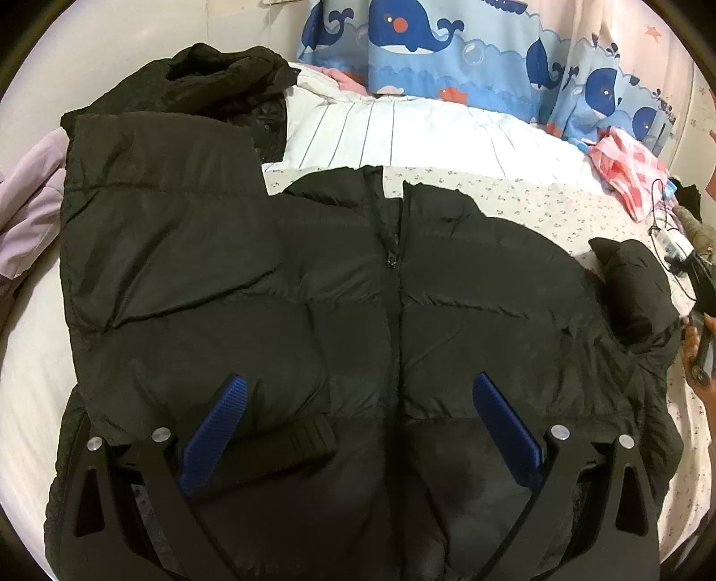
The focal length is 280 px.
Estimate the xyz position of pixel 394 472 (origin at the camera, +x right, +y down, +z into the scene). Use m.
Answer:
(0.022, 0.105, 0.144)

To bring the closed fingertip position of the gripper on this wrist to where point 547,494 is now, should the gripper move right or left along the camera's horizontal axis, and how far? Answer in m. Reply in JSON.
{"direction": "right", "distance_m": 0.043}

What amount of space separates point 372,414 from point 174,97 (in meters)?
0.51

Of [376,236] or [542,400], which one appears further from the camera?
[376,236]

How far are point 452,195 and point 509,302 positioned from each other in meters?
0.17

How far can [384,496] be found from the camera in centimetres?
12.8

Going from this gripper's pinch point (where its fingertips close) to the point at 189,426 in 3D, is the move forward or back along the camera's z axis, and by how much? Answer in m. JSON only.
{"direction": "back", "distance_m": 0.063}

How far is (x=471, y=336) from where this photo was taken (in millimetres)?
213

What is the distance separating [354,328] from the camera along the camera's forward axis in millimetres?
206

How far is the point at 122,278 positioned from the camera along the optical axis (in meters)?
0.13

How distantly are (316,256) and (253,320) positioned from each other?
0.332 ft

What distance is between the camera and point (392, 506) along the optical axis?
0.12 m

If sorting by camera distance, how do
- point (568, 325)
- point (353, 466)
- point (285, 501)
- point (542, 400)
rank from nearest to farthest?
1. point (285, 501)
2. point (353, 466)
3. point (542, 400)
4. point (568, 325)

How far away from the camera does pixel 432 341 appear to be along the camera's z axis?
21.1 cm

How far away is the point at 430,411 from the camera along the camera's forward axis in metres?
0.17

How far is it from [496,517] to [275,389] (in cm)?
15.7

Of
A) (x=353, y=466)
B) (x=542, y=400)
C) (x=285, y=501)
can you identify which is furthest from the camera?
(x=542, y=400)

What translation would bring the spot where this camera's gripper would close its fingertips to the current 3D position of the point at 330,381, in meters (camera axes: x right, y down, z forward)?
(-0.018, 0.016, 0.035)

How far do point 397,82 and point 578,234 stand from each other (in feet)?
2.13

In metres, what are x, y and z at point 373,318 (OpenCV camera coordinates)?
(0.011, 0.015, 0.217)

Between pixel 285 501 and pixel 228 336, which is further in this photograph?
pixel 228 336

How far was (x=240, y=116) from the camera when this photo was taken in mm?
397

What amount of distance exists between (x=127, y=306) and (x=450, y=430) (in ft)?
0.74

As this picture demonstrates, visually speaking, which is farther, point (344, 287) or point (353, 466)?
point (344, 287)

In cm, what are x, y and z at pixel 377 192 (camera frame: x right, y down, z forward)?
(2.2, -13.0, 31.8)

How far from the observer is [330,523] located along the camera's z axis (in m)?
0.11

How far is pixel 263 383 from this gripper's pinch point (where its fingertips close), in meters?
0.05
